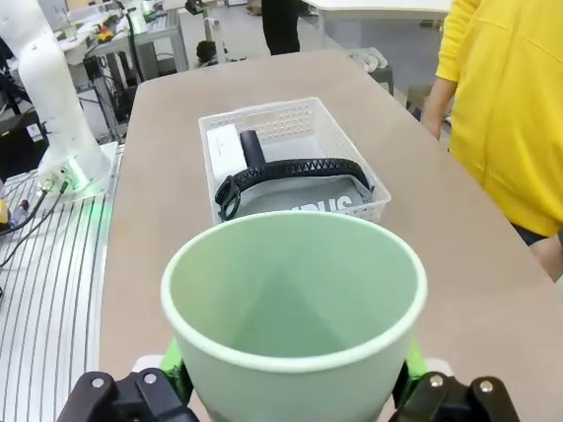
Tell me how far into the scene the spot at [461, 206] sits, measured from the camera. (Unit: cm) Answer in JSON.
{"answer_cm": 44.6}

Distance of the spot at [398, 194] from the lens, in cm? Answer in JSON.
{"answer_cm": 48.7}

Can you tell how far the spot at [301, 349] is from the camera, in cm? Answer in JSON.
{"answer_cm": 14.1}

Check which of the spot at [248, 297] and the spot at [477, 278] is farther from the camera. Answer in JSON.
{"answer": "spot at [477, 278]"}

